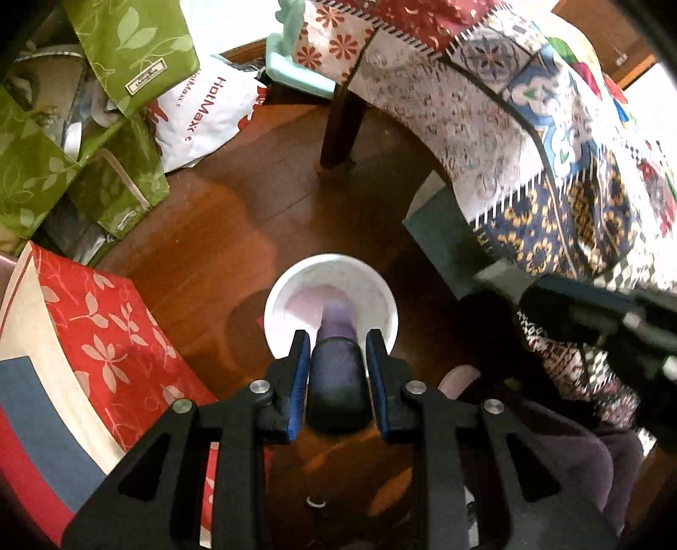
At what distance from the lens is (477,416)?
64 millimetres

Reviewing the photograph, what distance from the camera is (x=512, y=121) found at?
169 mm

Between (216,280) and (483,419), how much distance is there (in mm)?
554

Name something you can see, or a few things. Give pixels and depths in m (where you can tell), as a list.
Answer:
- dark table leg [339, 127]: 0.452 m
- white round bin [279, 296]: 0.371 m
- red floral box [106, 339]

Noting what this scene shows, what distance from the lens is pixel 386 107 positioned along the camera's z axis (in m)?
0.277

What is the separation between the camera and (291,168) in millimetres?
600

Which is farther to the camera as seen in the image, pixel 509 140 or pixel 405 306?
pixel 405 306

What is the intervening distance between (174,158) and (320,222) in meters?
0.409

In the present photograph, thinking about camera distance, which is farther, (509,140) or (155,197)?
(155,197)

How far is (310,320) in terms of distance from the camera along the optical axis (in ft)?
1.657

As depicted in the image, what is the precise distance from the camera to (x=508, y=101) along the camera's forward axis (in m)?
0.168

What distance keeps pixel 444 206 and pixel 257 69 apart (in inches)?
26.68

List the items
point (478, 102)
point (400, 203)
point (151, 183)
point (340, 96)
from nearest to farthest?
point (478, 102)
point (340, 96)
point (151, 183)
point (400, 203)

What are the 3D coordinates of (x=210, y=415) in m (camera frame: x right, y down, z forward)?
(-0.042, 0.046, 0.067)

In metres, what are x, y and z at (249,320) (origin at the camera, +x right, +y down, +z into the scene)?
(-0.187, 0.098, 0.517)

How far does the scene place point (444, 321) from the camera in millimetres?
590

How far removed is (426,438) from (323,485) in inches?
24.31

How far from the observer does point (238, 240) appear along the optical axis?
1.785 ft
